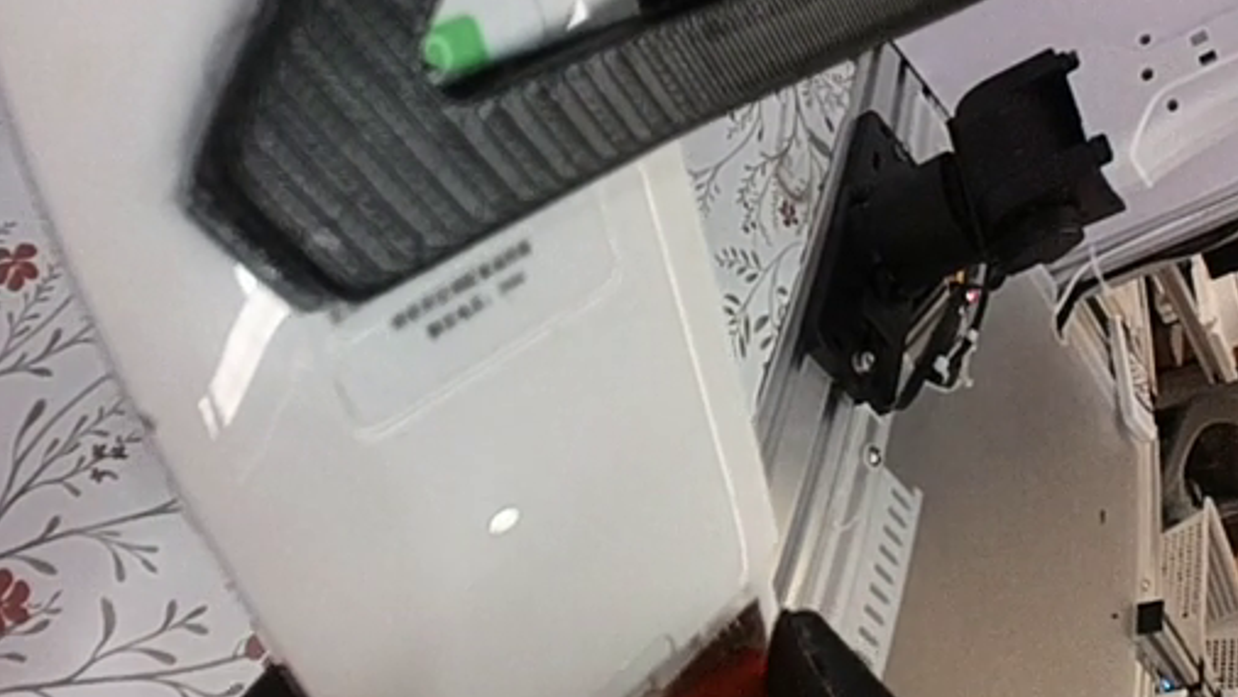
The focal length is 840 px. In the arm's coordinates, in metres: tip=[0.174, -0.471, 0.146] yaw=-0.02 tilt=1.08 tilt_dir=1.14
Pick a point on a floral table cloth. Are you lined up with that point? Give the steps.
Floral table cloth: at (20, 632)
Spot straight below the gripper: (568, 658)
Error right in the picture ≈ -0.059 m
Error up in the picture ≈ -0.010 m (measured parallel to the ground, though from here the point appears above the landing spot)
Picture right, in the arm's axes = (cos(yaw), sin(yaw)) = (cos(-0.02), sin(-0.02)) = (1.000, -0.020)
Picture up, in the arm's axes = (-sin(yaw), cos(yaw)) = (0.020, 1.000)
Move = error right · picture right + error up · picture up = -0.059 · (1.000, -0.020) + (-0.010) · (0.020, 1.000) = (-0.059, -0.009) m
Target = tip + move = (0.174, -0.471) + (-0.059, -0.009) = (0.115, -0.480) m
Distance to move = √((-0.059)² + (-0.009)²) = 0.060 m
Lined up (within 0.02 m)? 0.060 ≥ 0.02, so no
